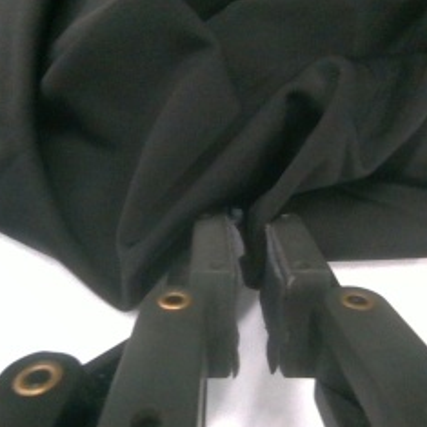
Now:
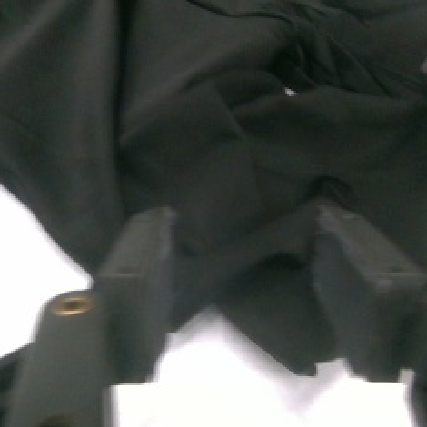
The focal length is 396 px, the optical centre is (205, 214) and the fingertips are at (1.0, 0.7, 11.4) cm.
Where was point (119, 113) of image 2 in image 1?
[46, 45]
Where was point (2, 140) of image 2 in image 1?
out of view
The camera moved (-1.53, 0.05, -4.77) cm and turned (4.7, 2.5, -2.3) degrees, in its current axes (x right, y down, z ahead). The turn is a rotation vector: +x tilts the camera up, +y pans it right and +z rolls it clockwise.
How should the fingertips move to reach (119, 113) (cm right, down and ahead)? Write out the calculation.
In image 1: (46, 45)
Lens distortion: small
Without the rotation = (46, 45) rotated by (-4.7, -2.5, 2.3) degrees = (37, 73)
Shift in x = 37 − 119 = -82 px
Pixels from centre = 37 − 205 = -168 px
Depth = (focal length × move right − pixels from centre × move ahead) ÷ shift = (396 × (-1.53) − (-168) × (-4.77)) ÷ (-82) = (-605.88 − 801.36) ÷ (-82) = -1407.24 ÷ (-82) = 17.2 cm
Right of the camera = (x − centre x) × depth ÷ focal length = (119 − 205) × 17.2 ÷ 396 = -3.7 cm
Down from the camera = (y − centre y) × depth ÷ focal length = (113 − 214) × 17.2 ÷ 396 = -4.4 cm
Offset = (right, down, depth) − fingertips = (-3.7, -4.4, 17.2) − (1.0, 0.7, 11.4) = (-4.7, -5.1, 5.8) cm
Between the fingers? no
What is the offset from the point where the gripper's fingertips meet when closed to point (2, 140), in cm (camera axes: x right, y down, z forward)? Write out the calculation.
In image 1: out of view, so can't triangulate
Estimated depth ≈ 16.3 cm
Right of the camera = (x − centre x) × depth ÷ focal length = (2 − 205) × 16.3 ÷ 396 = -8.4 cm
Down from the camera = (y − centre y) × depth ÷ focal length = (140 − 214) × 16.3 ÷ 396 = -3.0 cm
Offset = (right, down, depth) − fingertips = (-8.4, -3.0, 16.3) − (1.0, 0.7, 11.4) = (-9.4, -3.7, 4.9) cm
Between the fingers? no
